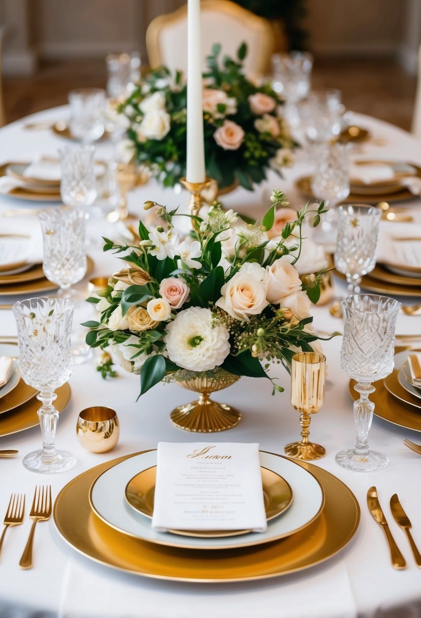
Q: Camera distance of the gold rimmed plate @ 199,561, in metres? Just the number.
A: 1.26
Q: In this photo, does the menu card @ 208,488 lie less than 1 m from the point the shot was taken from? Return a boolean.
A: false
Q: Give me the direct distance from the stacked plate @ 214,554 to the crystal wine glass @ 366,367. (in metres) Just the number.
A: 0.32
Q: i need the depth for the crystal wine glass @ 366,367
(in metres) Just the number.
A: 1.46
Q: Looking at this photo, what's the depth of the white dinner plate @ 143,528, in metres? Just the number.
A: 1.29
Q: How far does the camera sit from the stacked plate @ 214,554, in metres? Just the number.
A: 1.27
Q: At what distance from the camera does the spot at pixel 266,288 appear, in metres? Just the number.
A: 1.44
